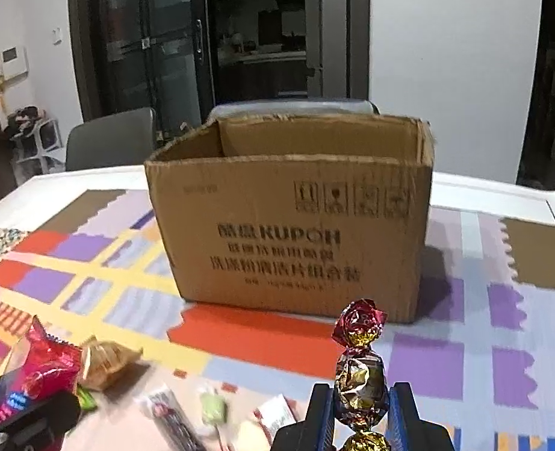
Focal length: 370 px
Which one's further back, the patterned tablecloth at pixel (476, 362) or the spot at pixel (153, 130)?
The spot at pixel (153, 130)
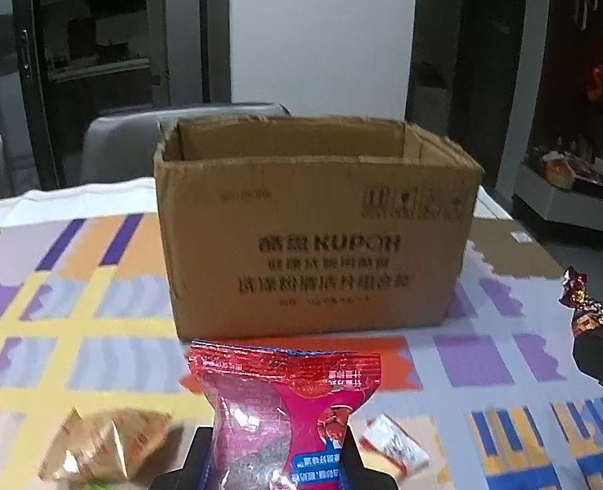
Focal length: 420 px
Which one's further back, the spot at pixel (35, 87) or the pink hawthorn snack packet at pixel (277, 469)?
The spot at pixel (35, 87)
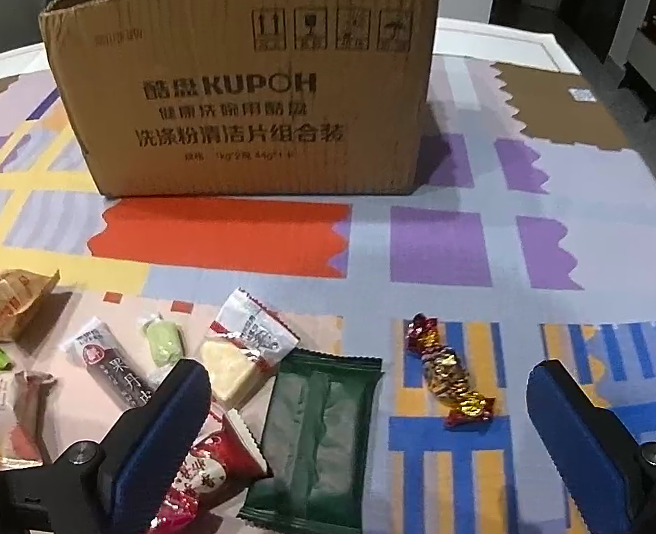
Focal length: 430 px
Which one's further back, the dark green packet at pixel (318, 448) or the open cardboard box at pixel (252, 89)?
The open cardboard box
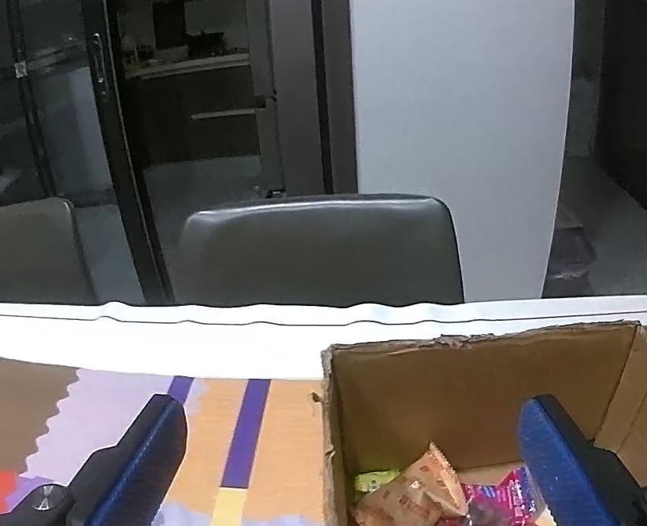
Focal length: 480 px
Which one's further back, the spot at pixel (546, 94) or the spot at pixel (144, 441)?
The spot at pixel (546, 94)
